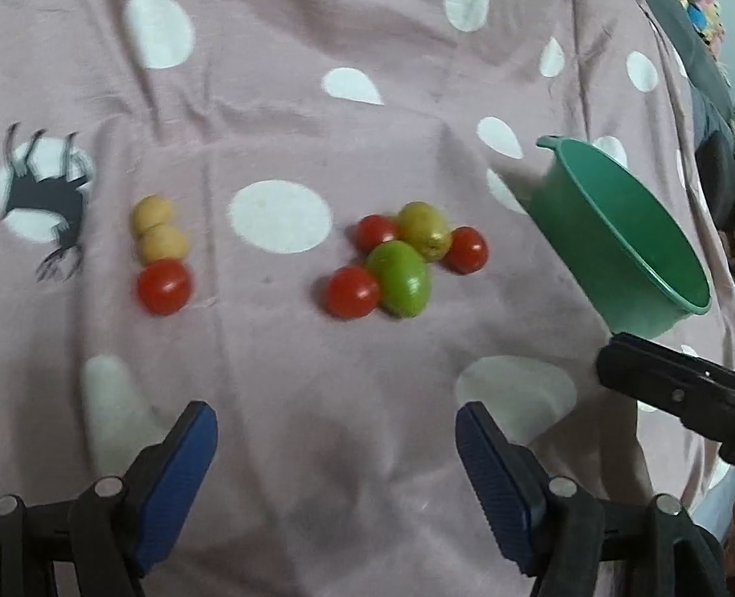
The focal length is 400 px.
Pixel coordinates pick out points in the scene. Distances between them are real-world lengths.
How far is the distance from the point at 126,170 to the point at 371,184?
17.9 cm

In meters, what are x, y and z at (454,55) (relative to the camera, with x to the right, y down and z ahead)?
(0.104, -0.279, 0.385)

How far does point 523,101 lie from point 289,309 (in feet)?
1.50

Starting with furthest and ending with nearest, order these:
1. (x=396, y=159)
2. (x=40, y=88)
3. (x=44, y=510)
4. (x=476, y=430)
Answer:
(x=396, y=159) → (x=40, y=88) → (x=476, y=430) → (x=44, y=510)

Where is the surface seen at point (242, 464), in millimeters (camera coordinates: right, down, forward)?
(-46, 62, 132)

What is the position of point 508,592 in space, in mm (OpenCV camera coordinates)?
(69, 138, 139)

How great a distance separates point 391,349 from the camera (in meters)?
0.21

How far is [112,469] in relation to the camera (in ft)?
0.34

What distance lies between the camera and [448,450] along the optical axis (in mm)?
155

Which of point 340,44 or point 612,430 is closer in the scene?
point 612,430

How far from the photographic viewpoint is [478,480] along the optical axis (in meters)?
0.09

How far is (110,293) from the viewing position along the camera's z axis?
14.5 centimetres

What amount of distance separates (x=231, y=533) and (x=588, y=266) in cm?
27.5

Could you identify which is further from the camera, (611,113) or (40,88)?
(611,113)

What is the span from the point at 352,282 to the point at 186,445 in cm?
13.2

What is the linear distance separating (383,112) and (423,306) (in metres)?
0.20

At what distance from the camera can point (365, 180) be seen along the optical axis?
0.980 ft

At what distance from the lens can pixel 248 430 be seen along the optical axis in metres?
0.14

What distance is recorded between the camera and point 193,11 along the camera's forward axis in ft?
0.77

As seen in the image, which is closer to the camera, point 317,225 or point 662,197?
point 317,225

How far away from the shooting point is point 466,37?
373 mm

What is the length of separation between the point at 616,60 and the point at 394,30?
0.39 m

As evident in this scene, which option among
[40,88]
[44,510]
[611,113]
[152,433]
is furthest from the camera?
[611,113]
